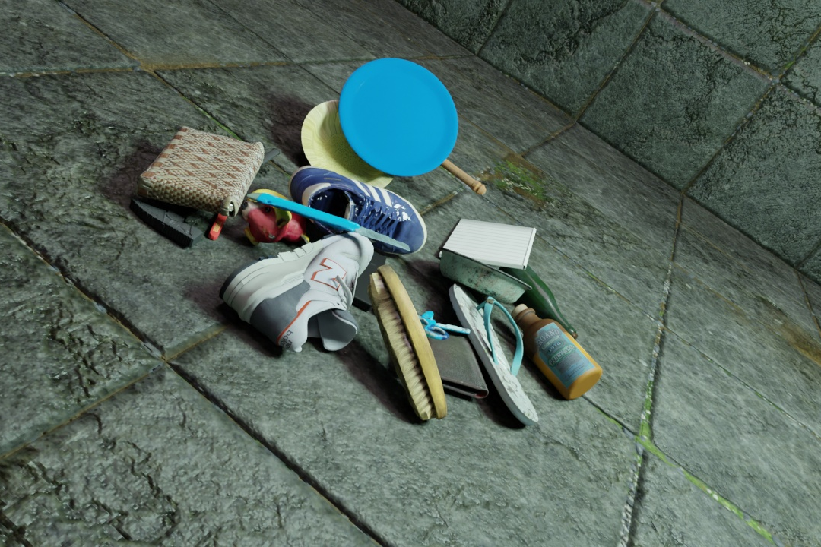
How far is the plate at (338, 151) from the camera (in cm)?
123.7
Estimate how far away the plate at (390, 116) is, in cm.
125.4
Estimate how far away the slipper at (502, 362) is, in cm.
96.4
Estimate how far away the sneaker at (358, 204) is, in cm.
99.9
